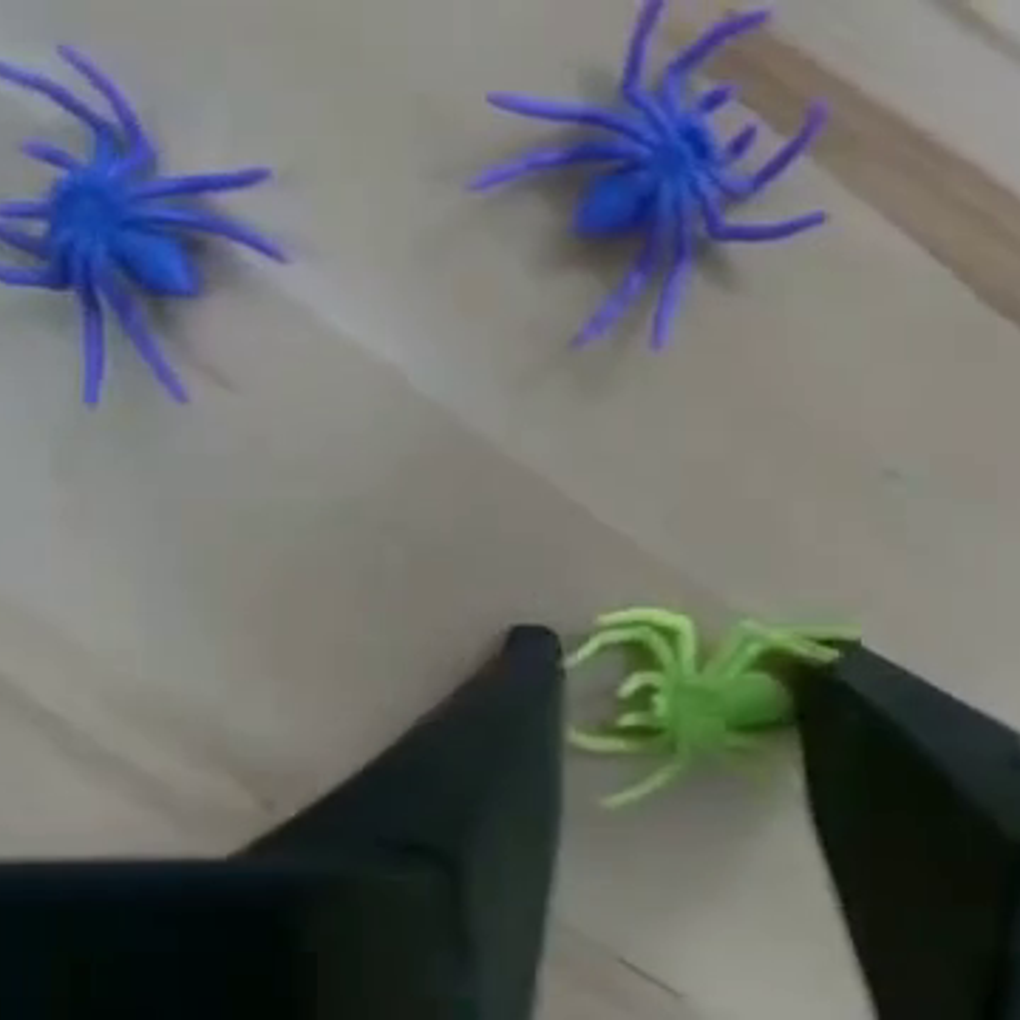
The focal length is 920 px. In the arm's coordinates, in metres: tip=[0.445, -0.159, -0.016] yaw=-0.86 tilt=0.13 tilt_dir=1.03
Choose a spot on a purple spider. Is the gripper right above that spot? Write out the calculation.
Purple spider: at (667, 182)
Spot straight below the gripper: (696, 665)
Offset right in the image ~ -0.005 m
Offset up in the image ~ 0.054 m
Image right, in the arm's axes = (cos(yaw), sin(yaw)) = (cos(-0.86), sin(-0.86)) = (0.652, -0.758)
Image up, in the arm's axes = (-sin(yaw), cos(yaw)) = (0.758, 0.652)
Move = offset right * image right + offset up * image up = -0.005 * (0.652, -0.758) + 0.054 * (0.758, 0.652) = (0.038, 0.039) m
New position = tip + move = (0.445, -0.159) + (0.038, 0.039) = (0.483, -0.120) m
Distance to move = sqrt(0.038**2 + 0.039**2) = 0.054 m
Lined up (within 0.02 m)? 0.054 >= 0.02, so no
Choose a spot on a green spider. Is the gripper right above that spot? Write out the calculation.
Green spider: at (712, 704)
Spot straight below the gripper: (696, 665)
Offset right in the image ~ 0.002 m
Offset up in the image ~ -0.004 m
Image right, in the arm's axes = (cos(yaw), sin(yaw)) = (cos(-0.86), sin(-0.86)) = (0.652, -0.758)
Image up, in the arm's axes = (-sin(yaw), cos(yaw)) = (0.758, 0.652)
Move = offset right * image right + offset up * image up = 0.002 * (0.652, -0.758) + (-0.004) * (0.758, 0.652) = (-0.002, -0.004) m
New position = tip + move = (0.445, -0.159) + (-0.002, -0.004) = (0.443, -0.163) m
Distance to move = sqrt((-0.002)**2 + (-0.004)**2) = 0.004 m
Lined up (within 0.02 m)? 0.004 < 0.02, so yes
